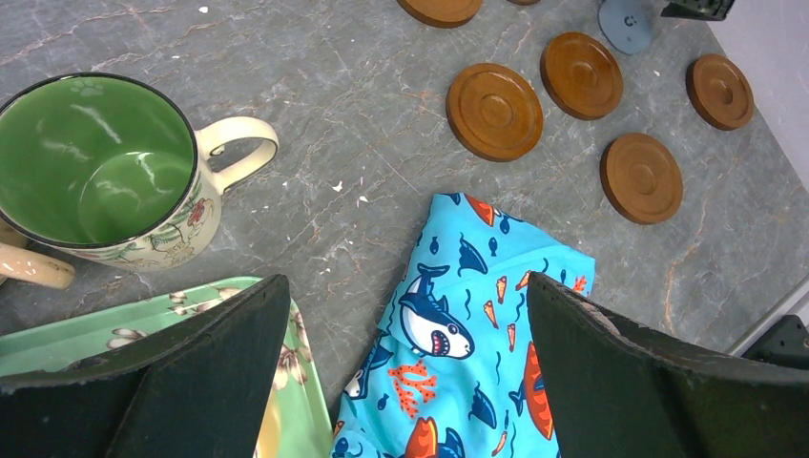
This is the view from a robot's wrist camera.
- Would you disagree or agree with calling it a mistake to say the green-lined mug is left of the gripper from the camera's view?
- disagree
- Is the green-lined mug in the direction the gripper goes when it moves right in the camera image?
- no
